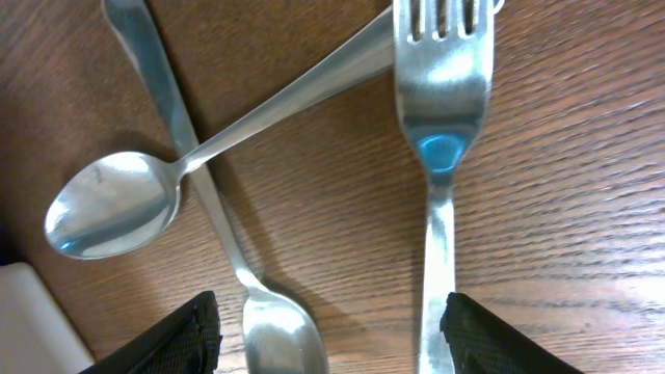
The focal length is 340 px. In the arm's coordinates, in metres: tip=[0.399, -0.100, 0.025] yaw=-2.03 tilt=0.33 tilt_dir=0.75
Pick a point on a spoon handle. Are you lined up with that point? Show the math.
Spoon handle: pixel (151, 60)
Going straight down, the gripper lands at: (358, 252)
Offset right in the image ≈ -0.082 m
Offset up in the image ≈ 0.068 m
Image right, in the arm's axes = (cos(yaw), sin(yaw)) = (cos(-2.03), sin(-2.03)) = (-0.443, -0.896)
Image up, in the arm's axes = (-sin(yaw), cos(yaw)) = (0.896, -0.443)
Move = offset right * image right + offset up * image up = -0.082 * (-0.443, -0.896) + 0.068 * (0.896, -0.443) = (0.097, 0.043) m
New position = tip + move = (0.399, -0.100) + (0.097, 0.043) = (0.496, -0.057) m
Distance to move = sqrt(0.097^2 + 0.043^2) = 0.106 m
Lined up (within 0.02 m)? 0.106 >= 0.02, so no
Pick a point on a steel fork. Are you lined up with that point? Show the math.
Steel fork: pixel (444, 60)
Going straight down, the gripper lands at: (358, 252)
Offset right in the image ≈ 0.024 m
Offset up in the image ≈ 0.067 m
Image right, in the arm's axes = (cos(yaw), sin(yaw)) = (cos(-2.03), sin(-2.03)) = (-0.443, -0.896)
Image up, in the arm's axes = (-sin(yaw), cos(yaw)) = (0.896, -0.443)
Move = offset right * image right + offset up * image up = 0.024 * (-0.443, -0.896) + 0.067 * (0.896, -0.443) = (0.049, -0.051) m
New position = tip + move = (0.399, -0.100) + (0.049, -0.051) = (0.448, -0.151) m
Distance to move = sqrt(0.049^2 + (-0.051)^2) = 0.071 m
Lined up (within 0.02 m)? 0.071 >= 0.02, so no
